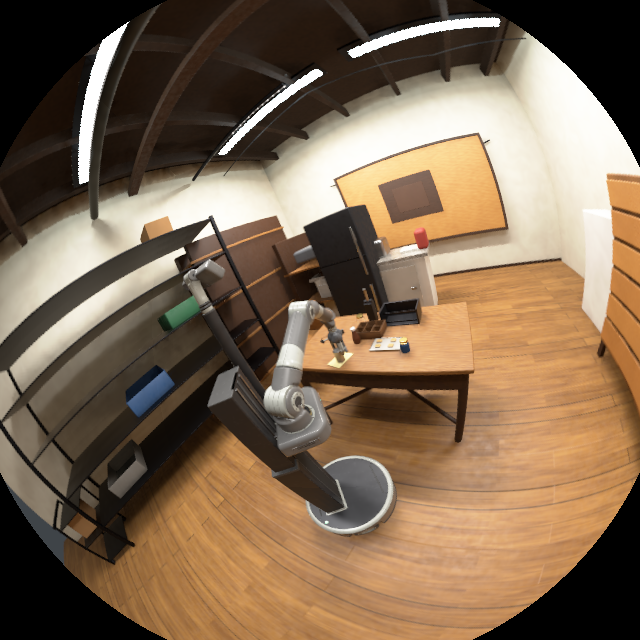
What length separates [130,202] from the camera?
2158 millimetres

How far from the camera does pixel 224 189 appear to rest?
3.698m

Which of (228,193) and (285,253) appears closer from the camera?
(285,253)

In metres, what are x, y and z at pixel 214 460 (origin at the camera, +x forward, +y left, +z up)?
(1.949, 1.260, -1.677)

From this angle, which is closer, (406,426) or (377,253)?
(406,426)

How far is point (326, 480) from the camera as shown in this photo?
966 millimetres

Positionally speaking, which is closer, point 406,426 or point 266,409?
point 266,409

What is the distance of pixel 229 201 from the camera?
3.813m

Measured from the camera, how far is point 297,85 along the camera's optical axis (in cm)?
163.9

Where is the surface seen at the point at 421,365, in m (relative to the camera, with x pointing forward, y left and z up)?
(1.096, -0.573, -0.257)

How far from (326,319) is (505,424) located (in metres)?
1.656

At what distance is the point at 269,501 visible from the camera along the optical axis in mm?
1341

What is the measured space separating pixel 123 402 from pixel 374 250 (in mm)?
4336

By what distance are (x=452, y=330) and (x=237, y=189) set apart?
4.922 metres

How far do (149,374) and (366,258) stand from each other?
327.1 cm

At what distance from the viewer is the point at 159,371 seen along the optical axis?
2265 mm

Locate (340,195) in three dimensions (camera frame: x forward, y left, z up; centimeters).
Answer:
(402.3, -43.8, 266.0)

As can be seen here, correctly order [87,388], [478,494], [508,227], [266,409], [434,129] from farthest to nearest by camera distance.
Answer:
1. [508,227]
2. [434,129]
3. [87,388]
4. [478,494]
5. [266,409]

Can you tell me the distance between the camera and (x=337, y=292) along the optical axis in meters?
3.134

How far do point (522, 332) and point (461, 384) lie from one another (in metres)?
1.767

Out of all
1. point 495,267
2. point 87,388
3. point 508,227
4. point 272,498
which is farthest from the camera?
point 495,267

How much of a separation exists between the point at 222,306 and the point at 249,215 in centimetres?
261.3

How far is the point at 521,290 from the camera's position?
7.547 feet
